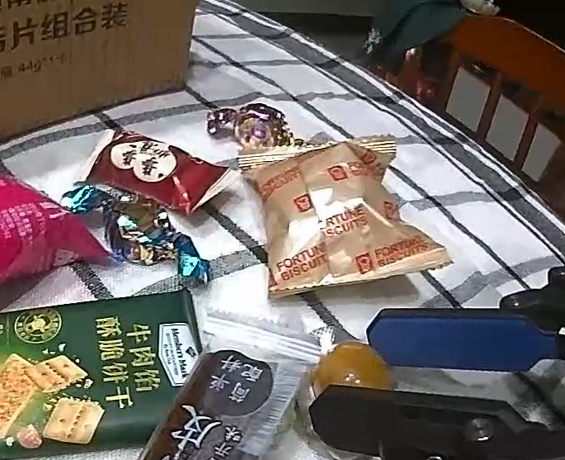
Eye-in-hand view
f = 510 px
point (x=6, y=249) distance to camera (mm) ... 131
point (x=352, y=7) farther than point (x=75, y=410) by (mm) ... 2757
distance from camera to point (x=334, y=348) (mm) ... 156
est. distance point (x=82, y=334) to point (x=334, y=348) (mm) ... 77
